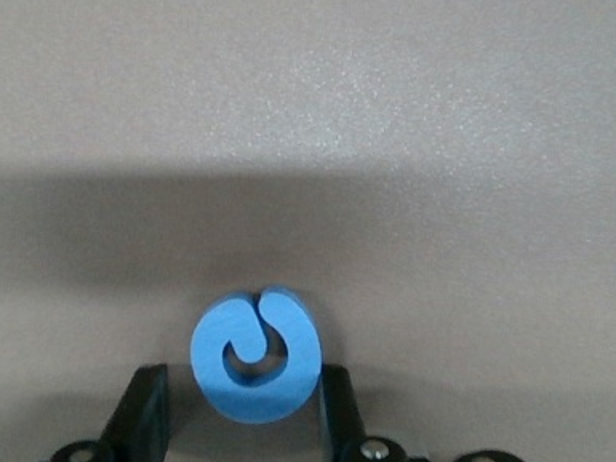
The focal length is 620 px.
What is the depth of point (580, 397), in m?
0.15
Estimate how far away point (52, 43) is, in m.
0.16
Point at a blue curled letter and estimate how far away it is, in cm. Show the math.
Pixel: (268, 398)
Endpoints: (240, 293), (272, 420)
Size in pixels = √((272 - 240)² + (420 - 293)²) = 131 px
Real size ≈ 3.1 cm
Distance = focal length · real size / size in pixels = 620 · 3.1 / 131 = 14.7 cm
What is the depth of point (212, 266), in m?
0.16
